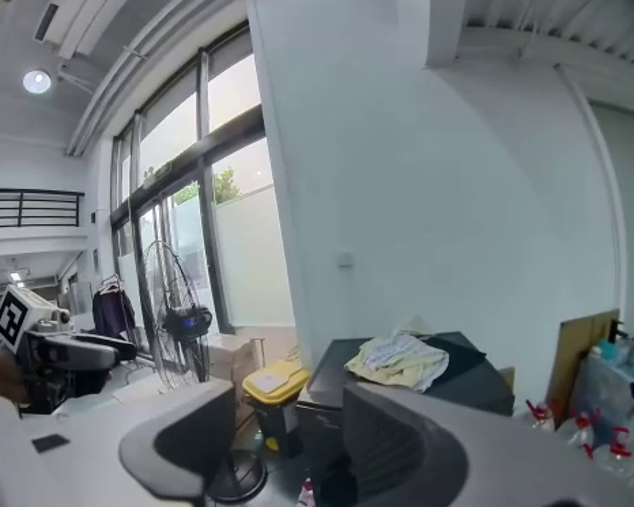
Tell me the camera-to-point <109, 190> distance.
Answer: 296 cm.
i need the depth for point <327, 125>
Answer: That's 127 cm.
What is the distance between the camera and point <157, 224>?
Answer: The depth is 233 cm.
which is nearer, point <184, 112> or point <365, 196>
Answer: Point <365, 196> is the nearer one.
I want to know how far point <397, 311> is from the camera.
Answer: That's 112 cm.
